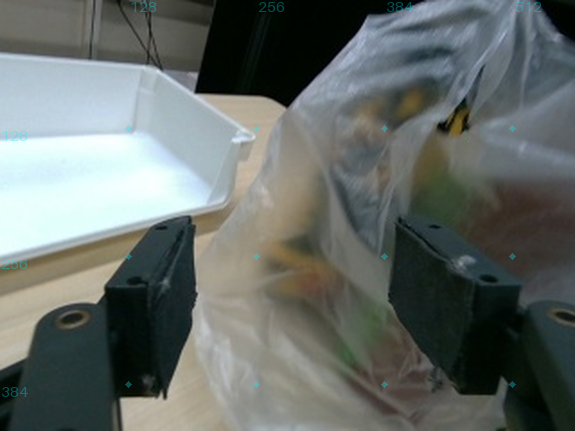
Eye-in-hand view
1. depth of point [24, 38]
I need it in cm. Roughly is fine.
Somewhere near 136 cm.
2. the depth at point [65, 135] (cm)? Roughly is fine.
Roughly 41 cm from the viewpoint.
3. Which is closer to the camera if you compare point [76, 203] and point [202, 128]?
The closer one is point [76, 203].
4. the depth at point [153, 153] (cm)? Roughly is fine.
Estimated at 45 cm.
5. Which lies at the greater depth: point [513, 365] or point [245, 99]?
Point [245, 99] is the more distant one.
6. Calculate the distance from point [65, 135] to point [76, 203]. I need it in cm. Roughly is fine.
It comes to 13 cm.
